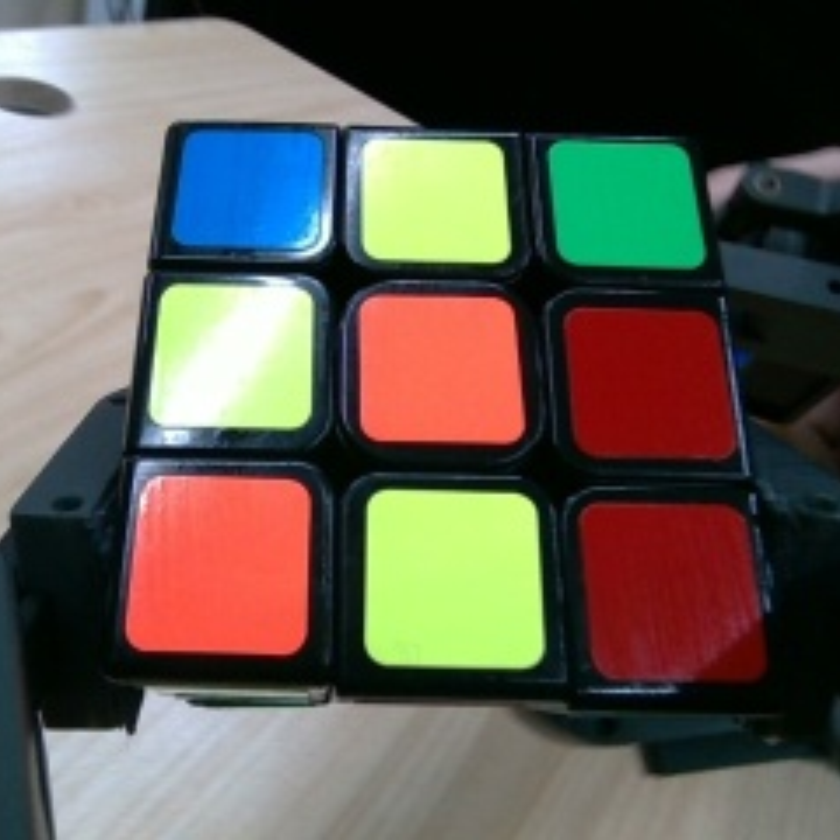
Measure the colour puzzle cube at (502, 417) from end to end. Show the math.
True size ≈ 6.3 cm
Endpoints: (132, 410), (744, 422)
Size in the image = √((744 − 132)² + (422 − 410)²) = 612 px
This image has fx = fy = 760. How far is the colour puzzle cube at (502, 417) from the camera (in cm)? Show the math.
Depth = focal length × true size / size in the image = 760 × 6.3 / 612 = 7.8 cm
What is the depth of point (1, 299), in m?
0.29
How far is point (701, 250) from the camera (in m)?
0.08
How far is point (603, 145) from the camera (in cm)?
8.9
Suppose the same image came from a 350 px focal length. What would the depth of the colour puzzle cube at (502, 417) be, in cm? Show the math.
Depth = focal length × true size / size in the image = 350 × 6.3 / 612 = 3.6 cm
